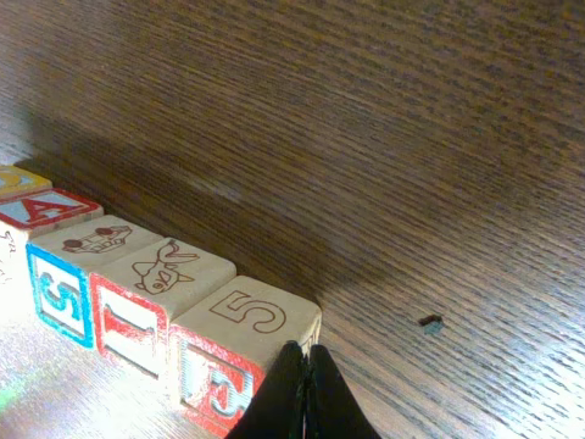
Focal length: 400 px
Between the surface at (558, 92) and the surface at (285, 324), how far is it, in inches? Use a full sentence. The straight-line distance between the surface at (285, 324) and the surface at (558, 92) is 3.1 inches.
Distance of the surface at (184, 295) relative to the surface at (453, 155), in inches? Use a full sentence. As the crow flies, the surface at (453, 155) to the surface at (184, 295) is 3.0 inches.
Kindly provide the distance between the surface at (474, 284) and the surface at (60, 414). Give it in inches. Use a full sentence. The real-world distance between the surface at (474, 284) and the surface at (60, 414) is approximately 9.3 inches.
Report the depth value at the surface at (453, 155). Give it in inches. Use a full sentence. From the viewpoint of this photo, the surface at (453, 155) is 3.3 inches away.
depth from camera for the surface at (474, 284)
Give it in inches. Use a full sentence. From the viewpoint of this photo, the surface at (474, 284) is 3.6 inches away.
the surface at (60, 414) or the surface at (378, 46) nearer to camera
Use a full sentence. Between the surface at (60, 414) and the surface at (378, 46), the lens is nearest to the surface at (378, 46).
